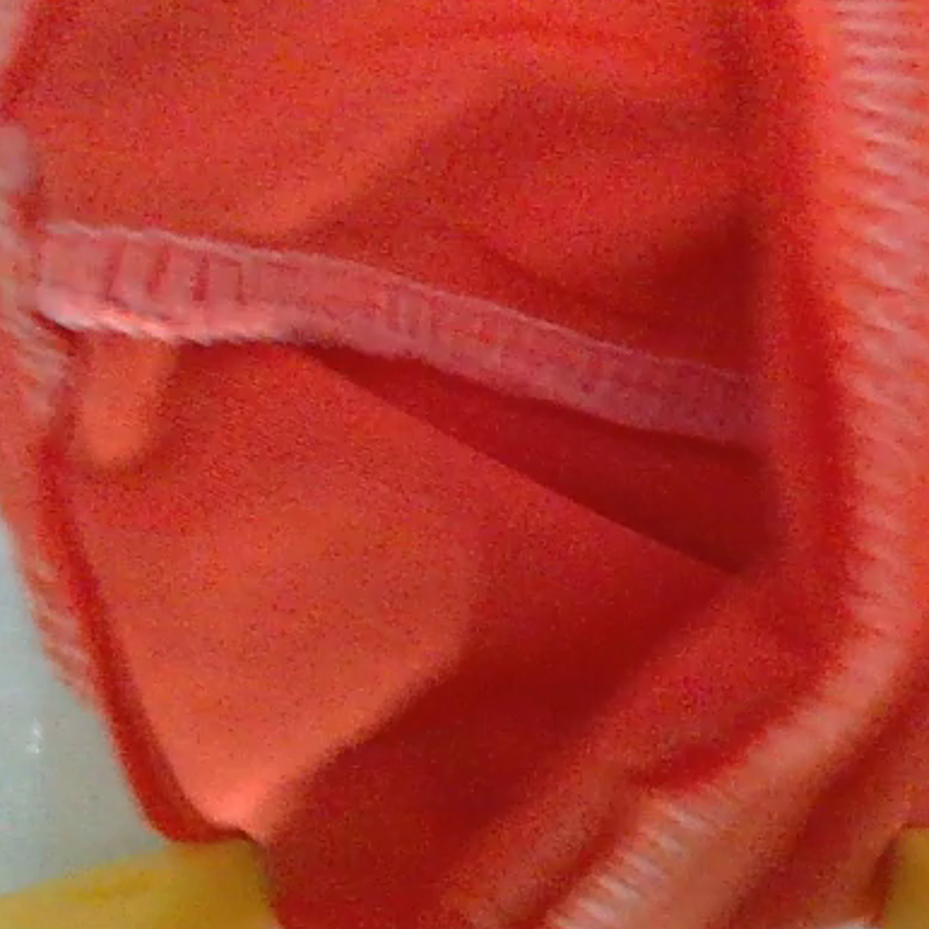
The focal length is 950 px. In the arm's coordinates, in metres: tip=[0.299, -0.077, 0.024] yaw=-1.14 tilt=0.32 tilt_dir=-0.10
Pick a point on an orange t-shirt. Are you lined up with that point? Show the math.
Orange t-shirt: at (619, 432)
Spot straight below the gripper: (569, 883)
Gap right in the picture ≈ 0.005 m
Gap up in the picture ≈ 0.044 m
Picture right, in the arm's axes = (cos(yaw), sin(yaw)) = (cos(-1.14), sin(-1.14)) = (0.418, -0.909)
Picture up, in the arm's axes = (-sin(yaw), cos(yaw)) = (0.909, 0.418)
Move = gap right · picture right + gap up · picture up = 0.005 · (0.418, -0.909) + 0.044 · (0.909, 0.418) = (0.042, 0.014) m
Goal = tip + move = (0.299, -0.077) + (0.042, 0.014) = (0.341, -0.063) m
Distance to move = √(0.042² + 0.014²) = 0.044 m
Lined up (within 0.02 m)? 0.044 ≥ 0.02, so no
